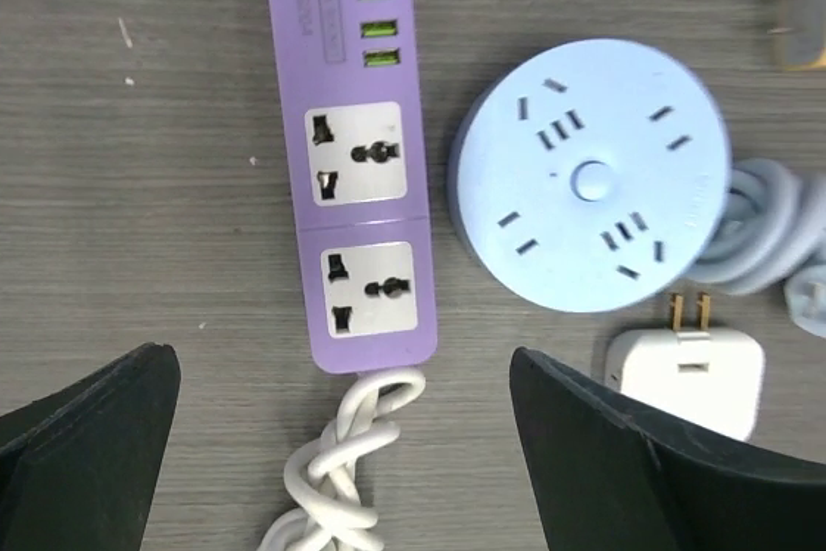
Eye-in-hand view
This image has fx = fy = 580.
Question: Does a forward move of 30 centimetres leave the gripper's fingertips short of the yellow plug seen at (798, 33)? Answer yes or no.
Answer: No

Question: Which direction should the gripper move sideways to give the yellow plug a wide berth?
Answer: Left

